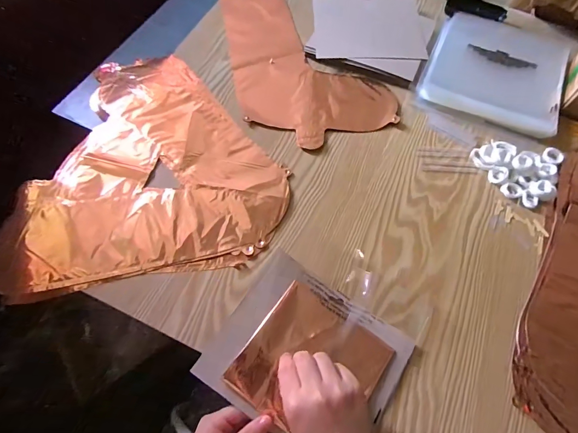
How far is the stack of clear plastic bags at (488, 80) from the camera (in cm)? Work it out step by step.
Edge pixels: (430, 55), (562, 96)
Real size ≈ 23.4 cm
Size in pixels = √((562 − 430)² + (96 − 55)²) = 138 px
Focal length ≈ 340 px
Distance from the camera = focal length × real size ÷ size in pixels = 340 × 23.4 ÷ 138 = 57.7 cm
